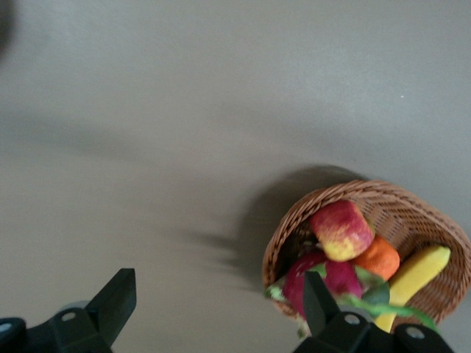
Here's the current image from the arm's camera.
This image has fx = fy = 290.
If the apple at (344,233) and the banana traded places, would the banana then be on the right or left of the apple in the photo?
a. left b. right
a.
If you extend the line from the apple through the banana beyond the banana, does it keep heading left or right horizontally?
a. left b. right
b.
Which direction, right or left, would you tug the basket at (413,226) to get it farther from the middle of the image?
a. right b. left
a.
